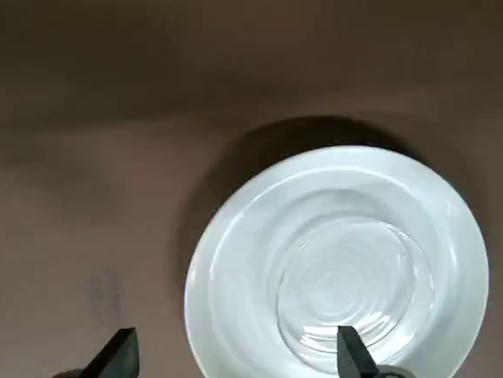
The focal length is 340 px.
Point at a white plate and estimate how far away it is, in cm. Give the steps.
Location: (349, 235)
Edge pixels: (185, 316), (484, 245)
Size in the image = √((484 - 185)² + (316 - 245)²) = 307 px
True size ≈ 18.0 cm
Depth = focal length · true size / size in the image = 340 · 18.0 / 307 = 19.9 cm
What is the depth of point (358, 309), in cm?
21.8
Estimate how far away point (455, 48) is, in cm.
19.4
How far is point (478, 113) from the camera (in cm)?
20.3
